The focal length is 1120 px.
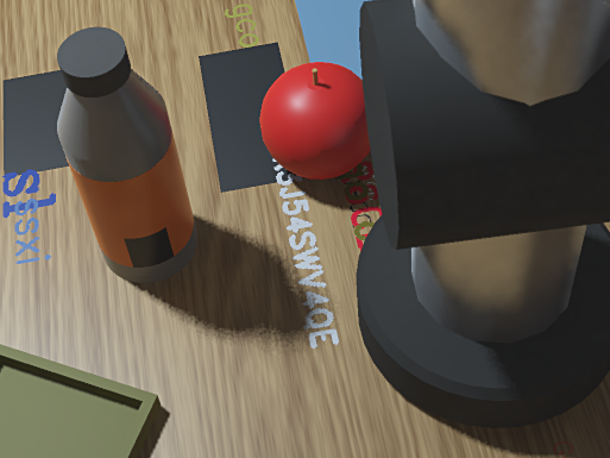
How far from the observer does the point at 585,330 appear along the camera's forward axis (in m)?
0.506

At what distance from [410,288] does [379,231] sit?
0.116ft

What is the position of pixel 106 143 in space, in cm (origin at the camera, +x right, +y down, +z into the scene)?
(-8.8, -3.8, 48.9)

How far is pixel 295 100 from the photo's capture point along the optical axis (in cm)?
56.8

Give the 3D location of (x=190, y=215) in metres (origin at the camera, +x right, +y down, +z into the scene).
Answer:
(-0.058, -0.007, 0.570)

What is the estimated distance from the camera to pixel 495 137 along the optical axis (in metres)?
0.385

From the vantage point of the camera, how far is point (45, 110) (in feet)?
2.137

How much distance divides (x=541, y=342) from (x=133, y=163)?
0.199m

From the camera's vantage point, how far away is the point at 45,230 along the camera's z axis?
0.600m

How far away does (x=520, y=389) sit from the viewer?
492 mm

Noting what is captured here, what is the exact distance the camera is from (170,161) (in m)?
0.521

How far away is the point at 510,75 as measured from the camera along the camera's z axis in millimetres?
376

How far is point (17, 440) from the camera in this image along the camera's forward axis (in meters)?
0.526

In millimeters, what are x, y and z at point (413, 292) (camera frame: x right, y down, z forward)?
(50, 29, 523)
